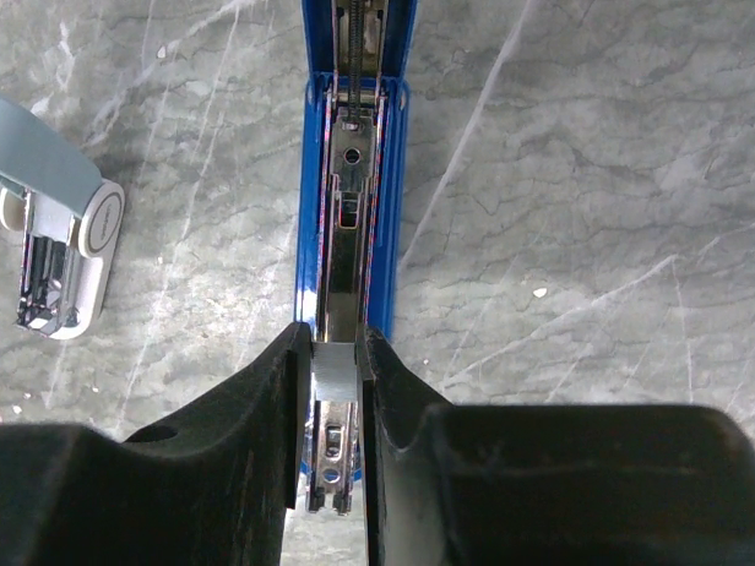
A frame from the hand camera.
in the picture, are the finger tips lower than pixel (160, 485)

No.

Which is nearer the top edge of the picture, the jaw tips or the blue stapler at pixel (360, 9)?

The blue stapler at pixel (360, 9).

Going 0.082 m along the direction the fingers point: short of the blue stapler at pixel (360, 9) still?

No.

